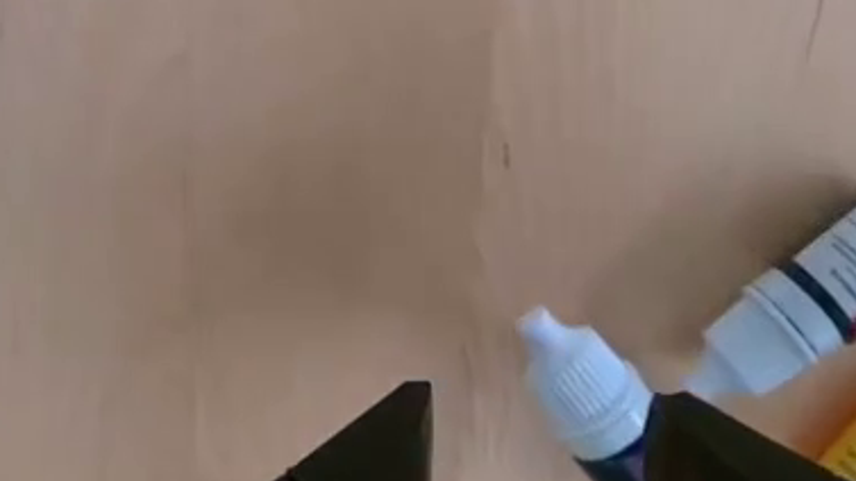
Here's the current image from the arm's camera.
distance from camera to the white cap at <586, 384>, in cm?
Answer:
12.4 centimetres
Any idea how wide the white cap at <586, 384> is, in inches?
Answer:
0.6 inches
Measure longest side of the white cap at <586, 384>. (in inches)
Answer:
1.1 inches
